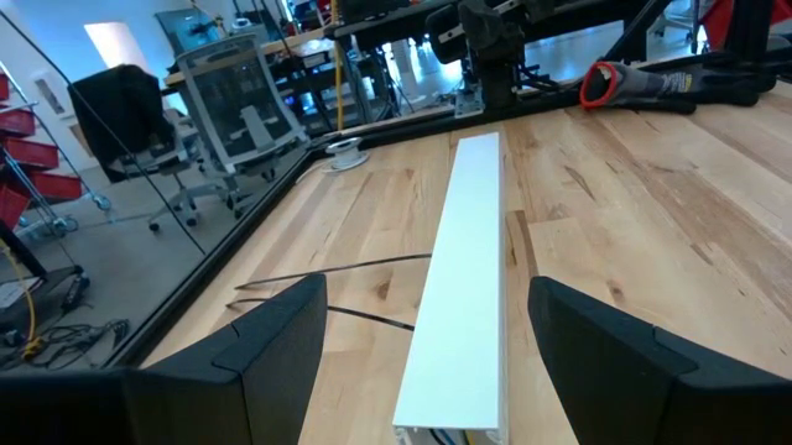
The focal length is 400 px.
Euclidean distance to the white strip at (452, 396) from fingertips ... 11.8 centimeters
